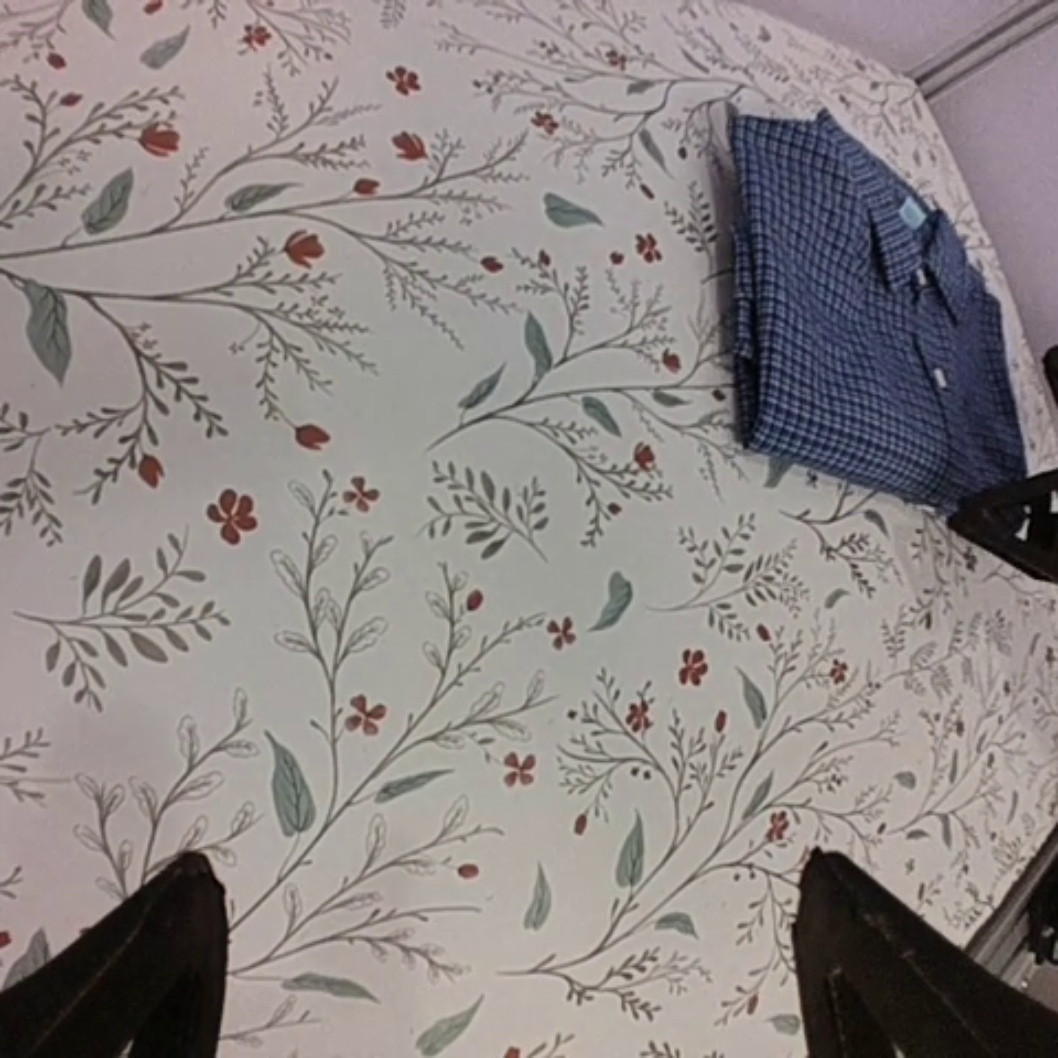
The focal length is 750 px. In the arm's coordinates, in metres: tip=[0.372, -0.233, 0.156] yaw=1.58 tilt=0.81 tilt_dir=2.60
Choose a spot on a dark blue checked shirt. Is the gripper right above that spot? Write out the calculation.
Dark blue checked shirt: at (871, 347)
Where the gripper would land: (279, 771)
Gap right in the picture ≈ 0.304 m
Gap up in the picture ≈ 0.211 m
Picture right, in the arm's axes = (cos(yaw), sin(yaw)) = (cos(1.58), sin(1.58)) = (-0.009, 1.000)
Picture up, in the arm's axes = (-sin(yaw), cos(yaw)) = (-1.000, -0.009)
Move = gap right × picture right + gap up × picture up = 0.304 × (-0.009, 1.000) + 0.211 × (-1.000, -0.009) = (-0.214, 0.302) m
Target = tip + move = (0.372, -0.233) + (-0.214, 0.302) = (0.158, 0.069) m
Distance to move = √((-0.214)² + 0.302²) = 0.370 m
Lined up (within 0.02 m)? 0.370 ≥ 0.02, so no
